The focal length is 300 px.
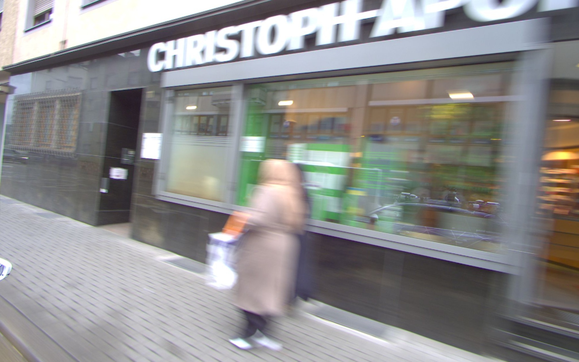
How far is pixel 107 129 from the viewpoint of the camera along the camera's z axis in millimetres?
6414

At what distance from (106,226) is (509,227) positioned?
719 cm

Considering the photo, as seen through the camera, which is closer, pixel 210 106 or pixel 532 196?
pixel 532 196

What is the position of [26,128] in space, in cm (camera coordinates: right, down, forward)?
(-746, -164, 840)

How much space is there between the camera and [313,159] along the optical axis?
431cm

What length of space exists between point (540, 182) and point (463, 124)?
1.09 m

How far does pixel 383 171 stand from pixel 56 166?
7991mm

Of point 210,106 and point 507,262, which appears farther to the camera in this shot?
point 210,106

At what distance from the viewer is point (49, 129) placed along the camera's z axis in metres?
7.69

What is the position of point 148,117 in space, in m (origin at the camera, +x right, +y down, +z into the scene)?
(-2.66, -1.28, 5.56)

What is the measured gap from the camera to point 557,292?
423 cm

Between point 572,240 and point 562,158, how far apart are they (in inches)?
86.8

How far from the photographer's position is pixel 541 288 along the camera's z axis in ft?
14.6

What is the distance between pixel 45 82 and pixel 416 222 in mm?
9771

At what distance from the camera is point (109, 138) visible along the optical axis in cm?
642

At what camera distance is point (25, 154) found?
838 cm

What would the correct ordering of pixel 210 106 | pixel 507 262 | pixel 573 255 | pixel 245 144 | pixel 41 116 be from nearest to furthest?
pixel 507 262, pixel 245 144, pixel 573 255, pixel 210 106, pixel 41 116

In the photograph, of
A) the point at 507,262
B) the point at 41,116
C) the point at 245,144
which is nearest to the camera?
the point at 507,262

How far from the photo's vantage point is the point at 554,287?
4603mm

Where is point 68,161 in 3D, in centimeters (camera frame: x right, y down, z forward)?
(-529, -64, 710)

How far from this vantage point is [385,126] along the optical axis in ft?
12.8

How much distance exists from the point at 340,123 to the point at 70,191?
6.58 m
